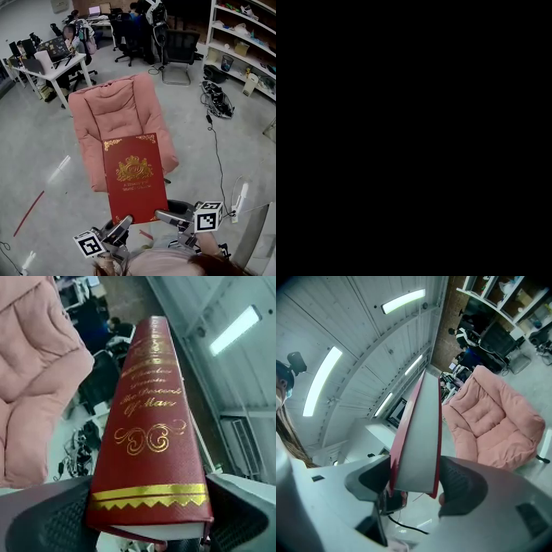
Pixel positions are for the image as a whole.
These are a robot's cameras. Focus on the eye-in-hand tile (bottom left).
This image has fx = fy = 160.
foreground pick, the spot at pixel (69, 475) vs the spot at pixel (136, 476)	spot at pixel (136, 476)
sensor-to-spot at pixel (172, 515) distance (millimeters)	61
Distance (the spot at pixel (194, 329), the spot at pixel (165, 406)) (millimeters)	3701
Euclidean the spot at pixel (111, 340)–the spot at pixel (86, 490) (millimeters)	2424
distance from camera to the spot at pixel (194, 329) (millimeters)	3107
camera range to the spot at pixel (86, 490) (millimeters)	80
